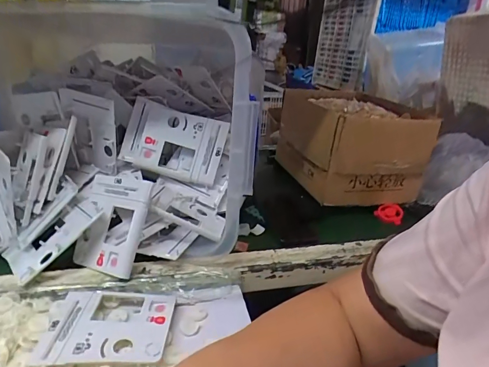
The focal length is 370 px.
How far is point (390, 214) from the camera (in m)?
0.745
